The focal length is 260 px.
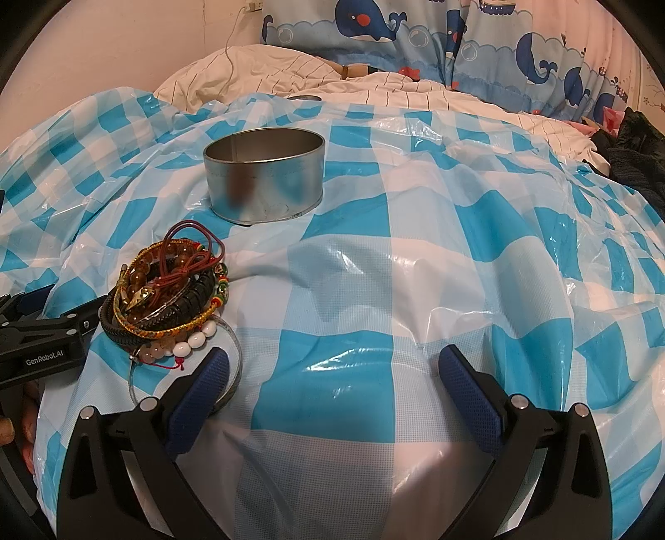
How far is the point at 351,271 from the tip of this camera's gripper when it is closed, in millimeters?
41

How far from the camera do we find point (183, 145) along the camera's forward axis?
25.7 centimetres

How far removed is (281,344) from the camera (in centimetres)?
11.8

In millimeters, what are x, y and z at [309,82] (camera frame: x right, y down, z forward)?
(-76, -629, 639)

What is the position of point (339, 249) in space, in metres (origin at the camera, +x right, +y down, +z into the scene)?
(0.003, -0.015, 0.134)

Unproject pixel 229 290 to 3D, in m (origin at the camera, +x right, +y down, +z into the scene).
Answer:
(-0.060, 0.007, 0.139)

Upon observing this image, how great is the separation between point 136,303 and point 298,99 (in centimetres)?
67.4

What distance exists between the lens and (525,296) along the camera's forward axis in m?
0.108

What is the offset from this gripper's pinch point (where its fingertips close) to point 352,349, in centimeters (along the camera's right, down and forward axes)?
(0.7, -0.4, -1.6)

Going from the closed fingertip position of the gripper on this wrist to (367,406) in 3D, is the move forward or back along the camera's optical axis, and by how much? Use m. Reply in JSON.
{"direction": "back", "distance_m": 0.040}

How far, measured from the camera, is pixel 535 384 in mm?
85

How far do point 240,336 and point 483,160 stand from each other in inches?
10.57

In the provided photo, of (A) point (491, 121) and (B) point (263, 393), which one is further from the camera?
(A) point (491, 121)

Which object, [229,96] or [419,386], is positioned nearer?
[419,386]

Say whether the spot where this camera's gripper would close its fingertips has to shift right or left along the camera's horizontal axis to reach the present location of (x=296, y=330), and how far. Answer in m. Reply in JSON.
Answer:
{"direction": "left", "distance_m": 0.019}

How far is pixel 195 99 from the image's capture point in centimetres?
51.2

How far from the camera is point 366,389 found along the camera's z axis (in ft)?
0.316

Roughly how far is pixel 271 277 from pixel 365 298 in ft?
0.179

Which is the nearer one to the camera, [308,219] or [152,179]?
[308,219]

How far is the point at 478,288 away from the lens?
125mm

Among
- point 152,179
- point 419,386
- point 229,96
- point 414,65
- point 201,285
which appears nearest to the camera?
point 419,386

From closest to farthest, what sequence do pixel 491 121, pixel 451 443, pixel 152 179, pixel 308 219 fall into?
pixel 451 443 < pixel 308 219 < pixel 152 179 < pixel 491 121

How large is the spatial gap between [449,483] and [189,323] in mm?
134

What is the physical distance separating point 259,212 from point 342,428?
5.77 inches

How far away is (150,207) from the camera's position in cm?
18.8

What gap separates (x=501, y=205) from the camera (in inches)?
5.77
